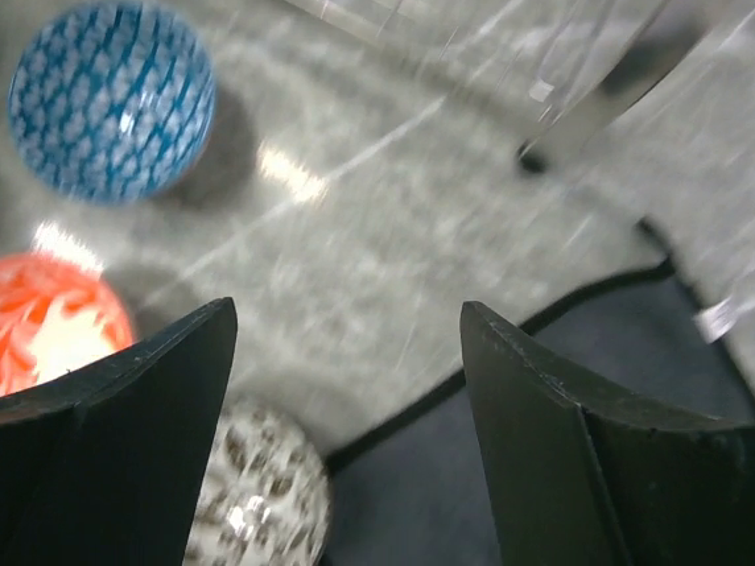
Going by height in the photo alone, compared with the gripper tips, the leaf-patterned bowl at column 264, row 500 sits lower.
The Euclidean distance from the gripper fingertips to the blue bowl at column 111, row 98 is 24.6 centimeters.
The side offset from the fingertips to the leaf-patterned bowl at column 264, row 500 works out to 5.5 centimeters to the left.
